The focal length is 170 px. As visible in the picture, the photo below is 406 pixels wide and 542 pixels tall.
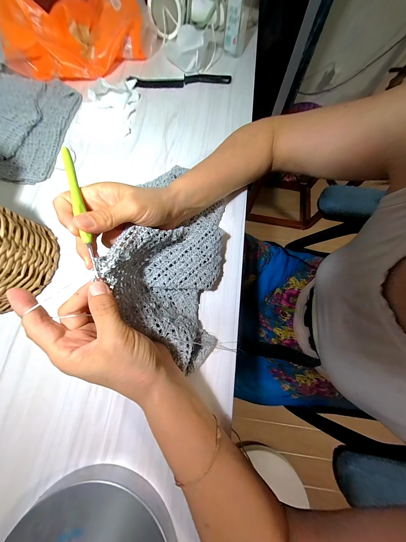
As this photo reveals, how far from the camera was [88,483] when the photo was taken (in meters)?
0.177

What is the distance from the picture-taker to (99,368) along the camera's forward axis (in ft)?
0.434

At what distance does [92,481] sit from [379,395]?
31.8 cm

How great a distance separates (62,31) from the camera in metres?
0.365

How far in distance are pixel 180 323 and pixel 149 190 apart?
0.494 feet

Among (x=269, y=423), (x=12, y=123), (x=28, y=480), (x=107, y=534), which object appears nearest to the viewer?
(x=107, y=534)

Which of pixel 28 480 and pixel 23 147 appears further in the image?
pixel 23 147

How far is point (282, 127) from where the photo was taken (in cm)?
24.8

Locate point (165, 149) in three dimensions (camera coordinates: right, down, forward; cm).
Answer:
(-7.1, -23.3, 32.9)

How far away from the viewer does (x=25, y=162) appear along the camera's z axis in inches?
12.24

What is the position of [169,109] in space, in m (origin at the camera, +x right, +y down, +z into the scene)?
(-0.070, -0.336, 0.357)

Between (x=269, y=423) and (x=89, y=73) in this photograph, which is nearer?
(x=89, y=73)

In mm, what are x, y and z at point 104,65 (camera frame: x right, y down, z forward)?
(-210, -440, 368)

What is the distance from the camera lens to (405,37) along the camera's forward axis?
0.890m

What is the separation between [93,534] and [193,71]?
0.743 m

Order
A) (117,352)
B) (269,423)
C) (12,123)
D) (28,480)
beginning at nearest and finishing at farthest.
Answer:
(117,352), (28,480), (12,123), (269,423)

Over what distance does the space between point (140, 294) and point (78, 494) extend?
0.680 ft

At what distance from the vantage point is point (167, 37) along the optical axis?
0.431 meters

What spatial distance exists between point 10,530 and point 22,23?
29.72 inches

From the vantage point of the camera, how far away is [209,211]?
280 mm

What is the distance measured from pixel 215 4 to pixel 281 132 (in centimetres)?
44.3

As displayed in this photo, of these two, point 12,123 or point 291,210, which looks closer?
point 12,123

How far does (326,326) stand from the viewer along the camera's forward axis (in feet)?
0.911
